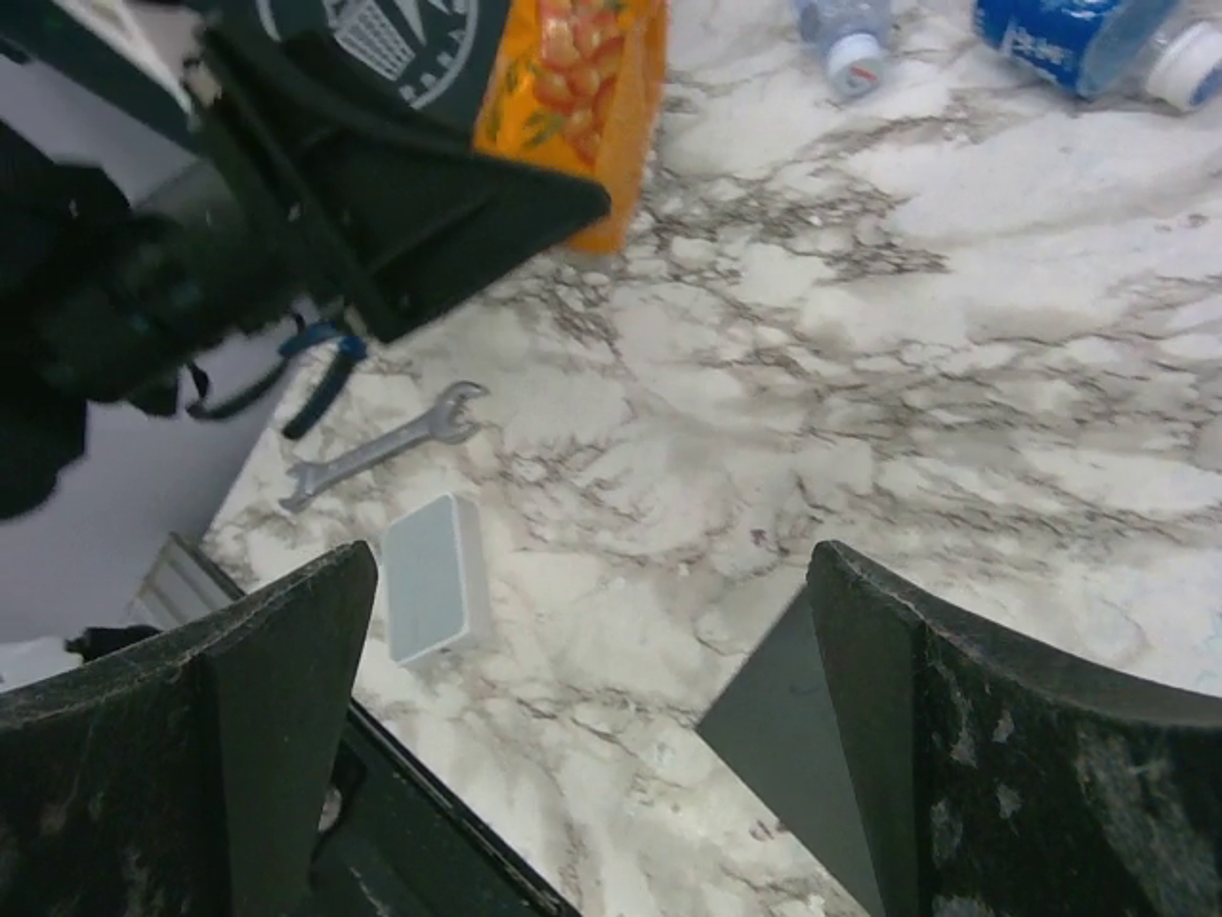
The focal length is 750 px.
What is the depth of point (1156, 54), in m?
0.34
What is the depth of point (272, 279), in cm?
25.5
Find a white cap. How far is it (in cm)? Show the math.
Pixel: (854, 58)
Endpoints: (827, 64), (884, 64)
Size in pixels = 884 - 827 = 57 px
Physical size ~ 3.3 cm
Depth = focal length * physical size / size in pixels = 750 * 3.3 / 57 = 43.4 cm
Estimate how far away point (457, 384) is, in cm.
56.8
